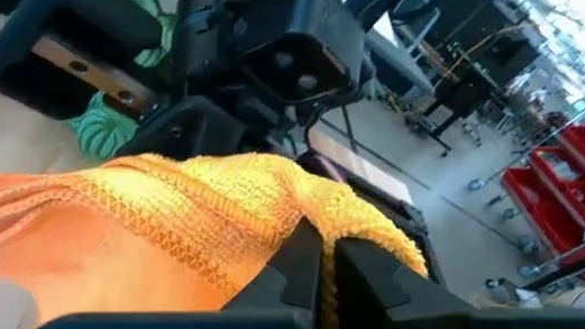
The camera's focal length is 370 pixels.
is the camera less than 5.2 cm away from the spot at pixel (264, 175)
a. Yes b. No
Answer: b.
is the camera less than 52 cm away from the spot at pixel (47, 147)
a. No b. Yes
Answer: b.
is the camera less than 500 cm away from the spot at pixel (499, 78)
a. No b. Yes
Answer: b.
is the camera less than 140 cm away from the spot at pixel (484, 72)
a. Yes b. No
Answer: b.
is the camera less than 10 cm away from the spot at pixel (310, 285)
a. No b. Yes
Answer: b.
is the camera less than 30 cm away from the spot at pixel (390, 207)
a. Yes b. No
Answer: b.
